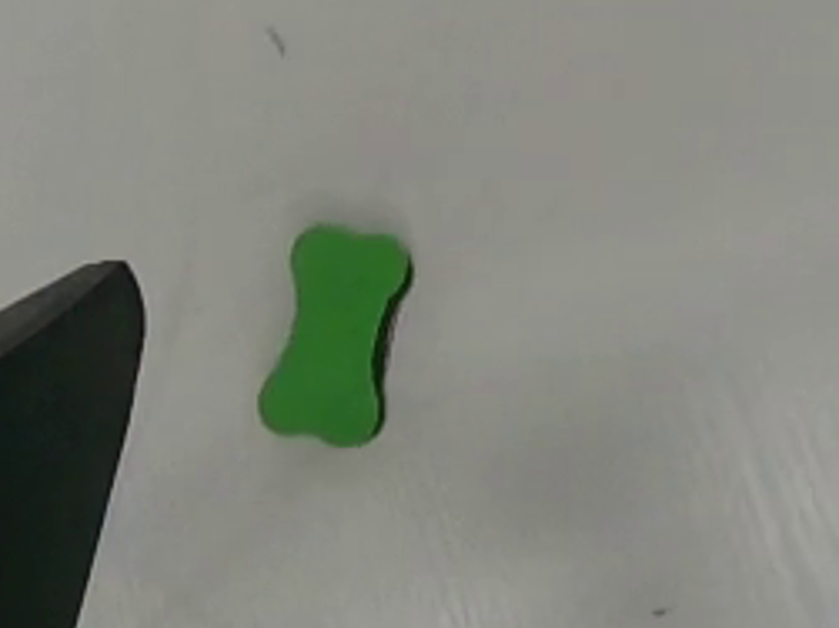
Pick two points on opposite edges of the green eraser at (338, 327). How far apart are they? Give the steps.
True span ≈ 6.9 cm
Endpoints: (316, 434), (359, 235)
Apparent span = √((359 − 316)² + (434 − 235)²) = 204 px
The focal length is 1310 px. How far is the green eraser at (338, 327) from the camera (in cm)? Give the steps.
Depth = focal length × true span ÷ apparent span = 1310 × 6.9 ÷ 204 = 44.3 cm
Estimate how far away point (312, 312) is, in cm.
45.2
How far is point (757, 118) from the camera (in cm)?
47.1
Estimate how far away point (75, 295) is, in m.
0.132
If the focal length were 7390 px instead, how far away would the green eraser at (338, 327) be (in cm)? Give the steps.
Depth = focal length × true span ÷ apparent span = 7390 × 6.9 ÷ 204 = 250.0 cm
